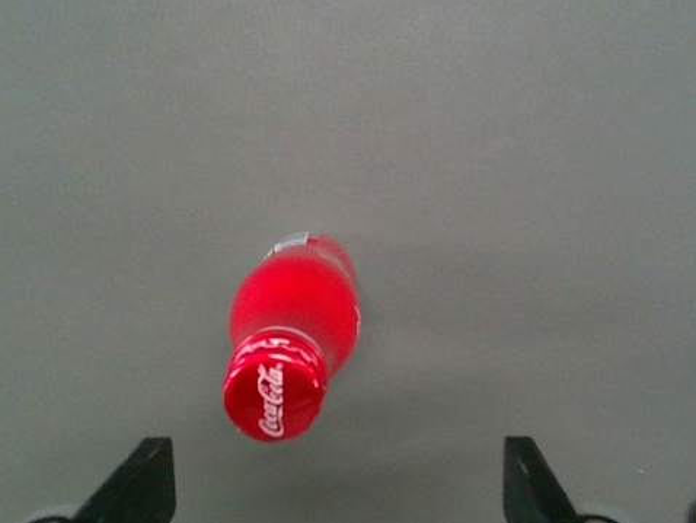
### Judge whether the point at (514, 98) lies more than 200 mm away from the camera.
Yes.

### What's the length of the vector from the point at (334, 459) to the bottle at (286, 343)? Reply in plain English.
The point at (334, 459) and the bottle at (286, 343) are 218 mm apart.

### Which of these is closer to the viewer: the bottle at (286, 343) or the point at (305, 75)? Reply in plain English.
In the comparison between the bottle at (286, 343) and the point at (305, 75), the closer to the camera is the bottle at (286, 343).

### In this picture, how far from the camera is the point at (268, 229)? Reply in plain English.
The point at (268, 229) has a depth from the camera of 326 mm.

